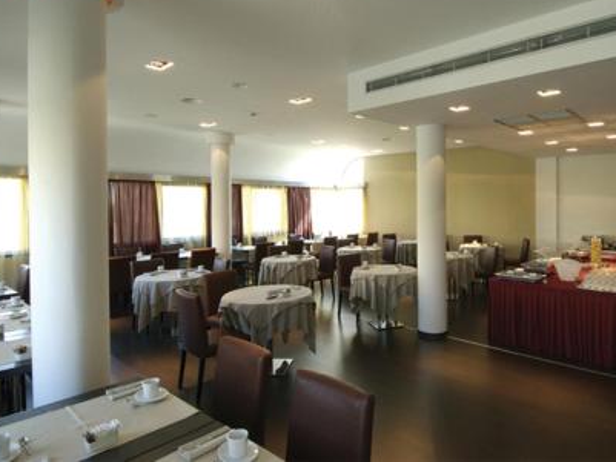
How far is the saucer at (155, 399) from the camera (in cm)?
186.0
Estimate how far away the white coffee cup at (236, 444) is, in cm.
144.1
